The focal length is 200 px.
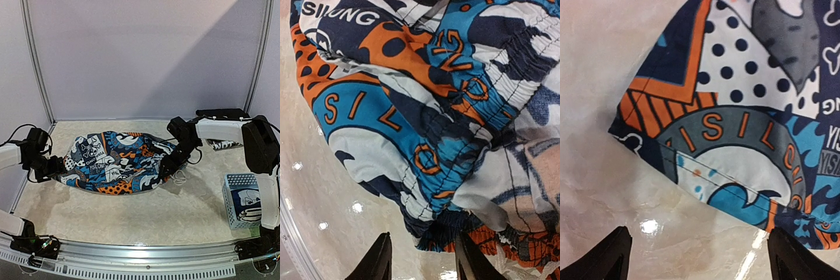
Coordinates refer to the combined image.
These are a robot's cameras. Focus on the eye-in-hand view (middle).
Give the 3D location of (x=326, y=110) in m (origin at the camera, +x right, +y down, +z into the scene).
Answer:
(-0.061, -0.019, 0.120)

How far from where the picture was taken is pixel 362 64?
10.5 cm

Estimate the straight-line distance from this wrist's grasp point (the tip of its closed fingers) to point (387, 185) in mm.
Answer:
37

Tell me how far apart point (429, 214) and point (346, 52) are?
0.102 metres

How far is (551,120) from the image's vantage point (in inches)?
3.11

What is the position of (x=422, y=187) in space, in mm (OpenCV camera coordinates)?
(1, 22, 93)

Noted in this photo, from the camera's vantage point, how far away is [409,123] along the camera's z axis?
97mm

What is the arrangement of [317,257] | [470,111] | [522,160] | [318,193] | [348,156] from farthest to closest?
[317,257] > [318,193] > [348,156] > [470,111] > [522,160]

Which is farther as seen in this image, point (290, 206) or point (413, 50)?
point (290, 206)

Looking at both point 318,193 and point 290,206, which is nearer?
point 318,193

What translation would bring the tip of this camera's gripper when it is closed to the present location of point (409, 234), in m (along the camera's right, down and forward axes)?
(-0.010, 0.021, 0.050)

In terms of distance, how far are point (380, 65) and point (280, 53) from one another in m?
0.270

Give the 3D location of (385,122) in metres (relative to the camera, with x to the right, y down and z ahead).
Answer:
(-0.019, -0.009, 0.105)

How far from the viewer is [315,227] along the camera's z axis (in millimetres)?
219

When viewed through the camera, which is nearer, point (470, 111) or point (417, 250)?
point (470, 111)

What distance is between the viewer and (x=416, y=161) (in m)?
0.095

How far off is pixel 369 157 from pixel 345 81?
0.167 feet

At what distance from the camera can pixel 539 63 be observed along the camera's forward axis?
7.2 cm

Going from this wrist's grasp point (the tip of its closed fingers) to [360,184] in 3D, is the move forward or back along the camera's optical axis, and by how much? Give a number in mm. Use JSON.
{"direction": "forward", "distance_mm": 28}

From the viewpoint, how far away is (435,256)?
5.27 inches

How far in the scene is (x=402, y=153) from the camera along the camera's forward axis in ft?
0.334

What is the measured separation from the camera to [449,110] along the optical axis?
9.1 cm

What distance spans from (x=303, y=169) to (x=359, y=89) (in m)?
0.164

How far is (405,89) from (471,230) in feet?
0.271

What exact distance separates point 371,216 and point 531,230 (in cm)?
13.2

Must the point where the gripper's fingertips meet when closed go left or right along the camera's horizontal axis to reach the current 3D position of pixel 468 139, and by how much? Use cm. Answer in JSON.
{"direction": "right", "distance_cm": 1.8}

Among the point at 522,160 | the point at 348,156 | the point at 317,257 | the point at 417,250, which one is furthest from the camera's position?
the point at 317,257
